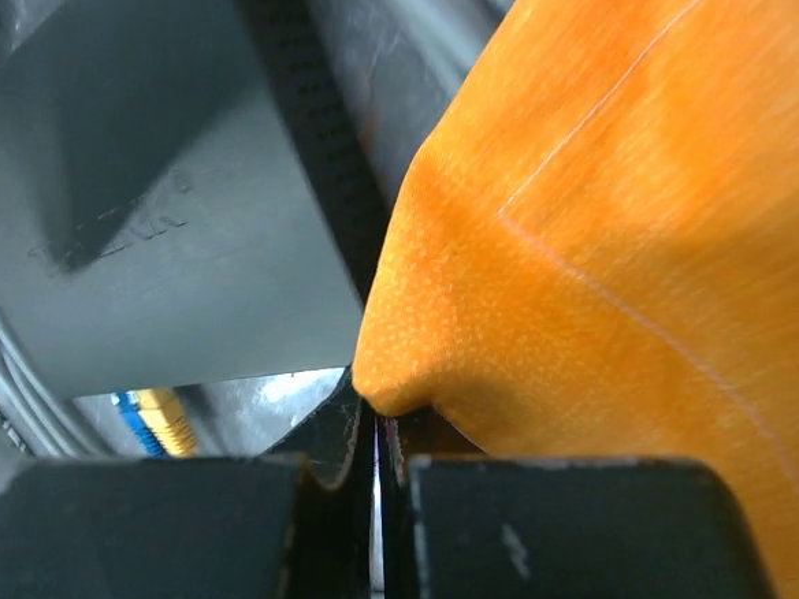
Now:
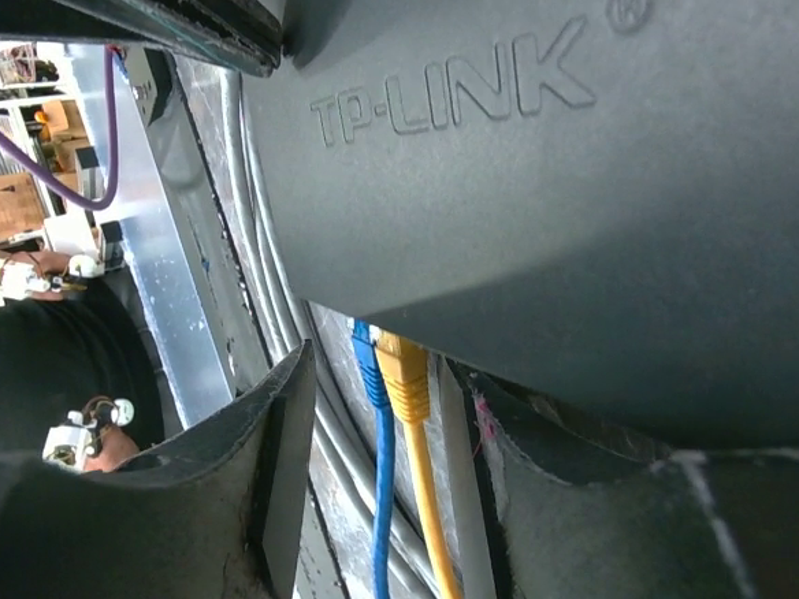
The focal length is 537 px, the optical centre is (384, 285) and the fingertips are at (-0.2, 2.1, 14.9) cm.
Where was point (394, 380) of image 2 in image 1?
[161, 428]
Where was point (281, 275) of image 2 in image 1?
[42, 393]
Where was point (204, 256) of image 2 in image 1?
out of view
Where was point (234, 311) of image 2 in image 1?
[4, 453]
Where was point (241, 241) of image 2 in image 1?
out of view
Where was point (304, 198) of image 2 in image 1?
[45, 321]
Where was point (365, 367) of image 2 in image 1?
[138, 430]
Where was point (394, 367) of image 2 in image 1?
[157, 417]
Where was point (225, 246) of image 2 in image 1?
out of view
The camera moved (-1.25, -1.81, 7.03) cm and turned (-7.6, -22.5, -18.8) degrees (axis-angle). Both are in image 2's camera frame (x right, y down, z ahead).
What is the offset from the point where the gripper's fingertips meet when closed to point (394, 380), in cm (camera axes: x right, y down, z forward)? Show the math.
In image 1: (161, 428)
Lens distortion: small
With the camera's turn undone = (161, 428) rotated by (7.6, 22.5, 18.8) degrees = (363, 307)
Disparity in y = 307 − 380 = -73 px
Pixels from centre = 307 − 285 = 22 px
Depth = (focal length × move down − pixels from centre × move ahead) / disparity = (537 × (-1.81) − 22 × 7.03) / (-73) = (-971.97 − 154.66) / (-73) = -1126.63 / (-73) = 15.4 cm
Right of the camera = (x − centre x) × depth / focal length = (394 − 384) × 15.4 / 537 = 0.3 cm
Down from the camera = (y − centre y) × depth / focal length = (380 − 285) × 15.4 / 537 = 2.7 cm
From the fingertips = (right, down, depth) − fingertips = (0.3, 2.7, 15.4) − (-0.2, 2.1, 14.9) = (0.5, 0.6, 0.5) cm
Would the fingertips close on that exact spot? yes
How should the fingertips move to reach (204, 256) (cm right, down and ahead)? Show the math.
In image 1: out of view, so can't triangulate
Depth by eye ≈ 36.3 cm
Right of the camera = (x − centre x) × depth / focal length = (204 − 384) × 36.3 / 537 = -12.2 cm
Down from the camera = (y − centre y) × depth / focal length = (256 − 285) × 36.3 / 537 = -2.0 cm
From the fingertips = (right, down, depth) − fingertips = (-12.2, -2.0, 36.3) − (-0.2, 2.1, 14.9) = (-12.0, -4.1, 21.4) cm
Would the fingertips close on that exact spot? no
